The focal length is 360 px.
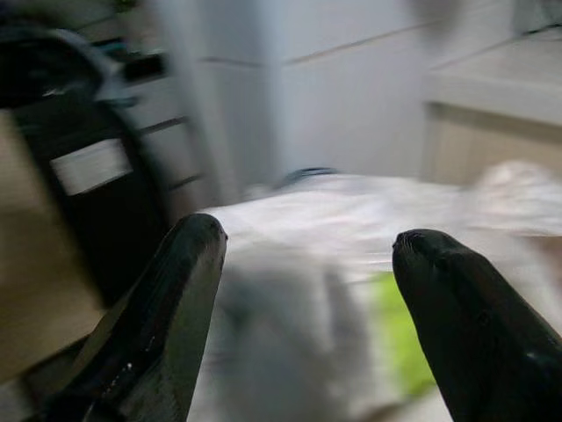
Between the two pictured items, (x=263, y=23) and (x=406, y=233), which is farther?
(x=263, y=23)

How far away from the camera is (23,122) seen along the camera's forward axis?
369 mm

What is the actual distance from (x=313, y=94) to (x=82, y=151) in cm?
27.8

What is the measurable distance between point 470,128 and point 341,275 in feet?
1.22

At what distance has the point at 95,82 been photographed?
0.41m

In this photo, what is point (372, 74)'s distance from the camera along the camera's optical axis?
0.35 meters

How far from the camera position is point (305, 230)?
0.22 metres

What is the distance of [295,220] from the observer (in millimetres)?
230

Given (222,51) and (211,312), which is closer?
(211,312)

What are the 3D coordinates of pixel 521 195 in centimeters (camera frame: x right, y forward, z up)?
(19.8, 29.1, 0.9)

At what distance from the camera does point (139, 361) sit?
0.06m

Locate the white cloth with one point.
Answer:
(334, 263)

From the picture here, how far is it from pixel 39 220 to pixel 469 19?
1.786 feet

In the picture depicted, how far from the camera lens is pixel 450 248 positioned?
0.265 ft

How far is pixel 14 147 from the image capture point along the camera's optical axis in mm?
367

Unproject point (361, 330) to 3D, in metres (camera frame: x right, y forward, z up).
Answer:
(0.033, 0.147, -0.051)

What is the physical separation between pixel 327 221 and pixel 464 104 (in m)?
0.32

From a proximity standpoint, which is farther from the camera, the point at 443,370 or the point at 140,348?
the point at 443,370
